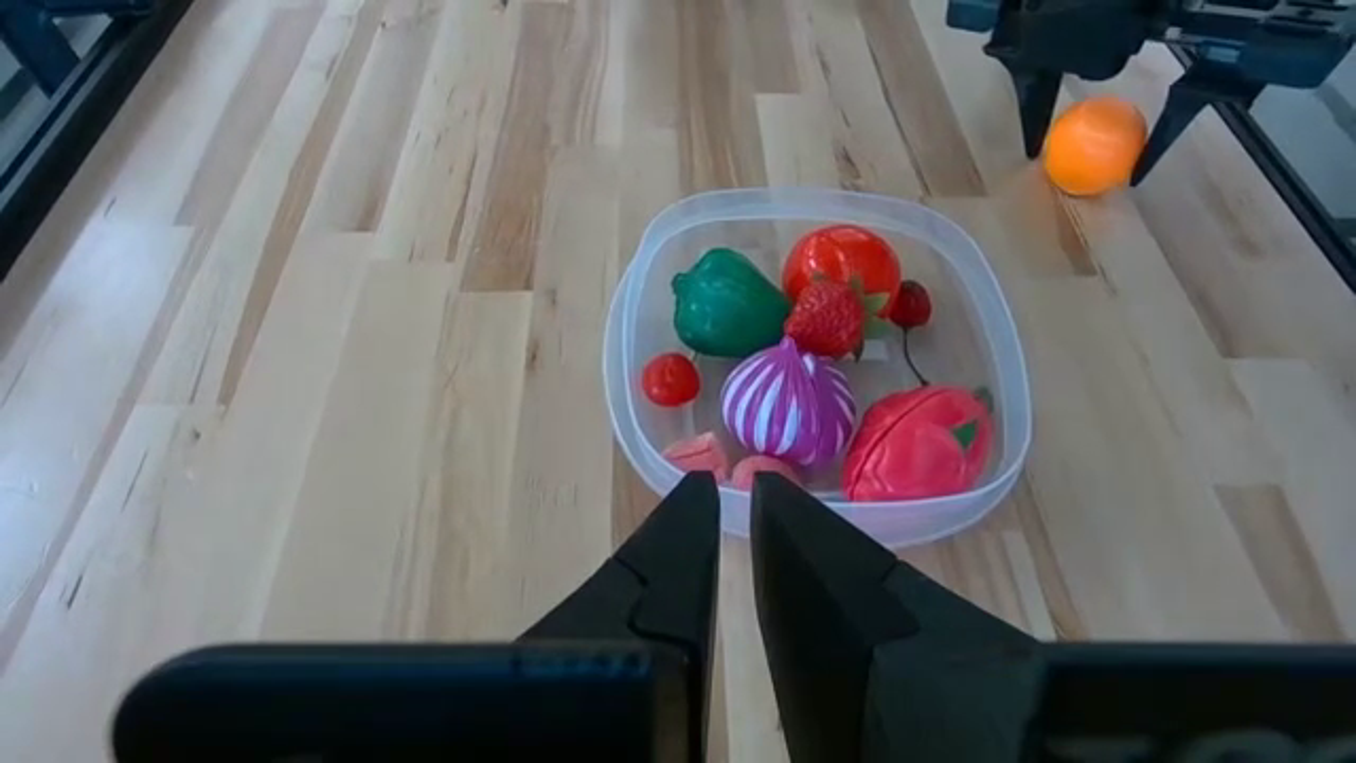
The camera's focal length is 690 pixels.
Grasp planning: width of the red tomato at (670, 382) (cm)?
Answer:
2.6 centimeters
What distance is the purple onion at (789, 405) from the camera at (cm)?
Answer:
28.1 centimeters
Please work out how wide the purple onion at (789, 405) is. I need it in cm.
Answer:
5.5 centimeters
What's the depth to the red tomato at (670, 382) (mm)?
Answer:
317 millimeters
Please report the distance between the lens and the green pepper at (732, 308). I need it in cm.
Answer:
30.9 centimeters
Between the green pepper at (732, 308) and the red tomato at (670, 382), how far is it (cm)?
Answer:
4.4 centimeters
